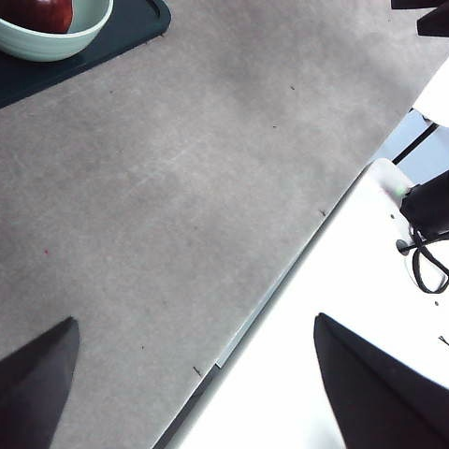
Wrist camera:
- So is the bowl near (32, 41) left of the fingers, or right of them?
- The answer is left.
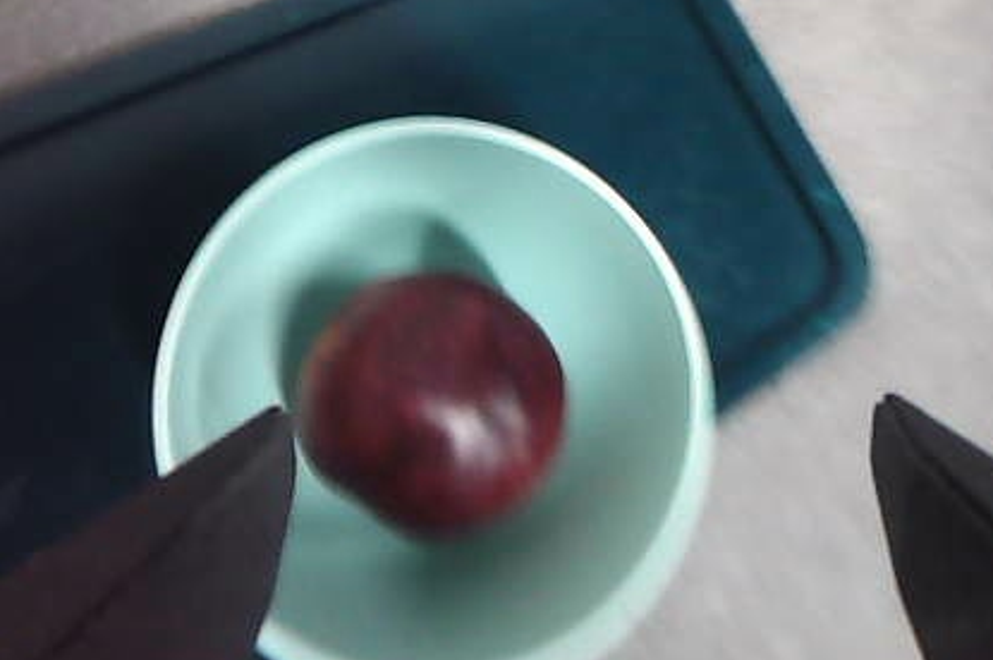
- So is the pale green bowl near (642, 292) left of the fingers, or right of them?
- The answer is right.
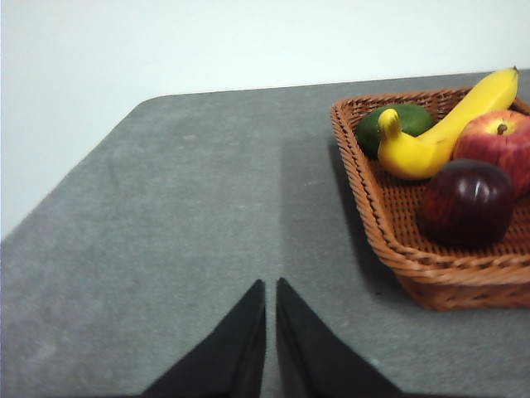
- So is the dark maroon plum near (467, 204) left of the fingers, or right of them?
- The answer is right.
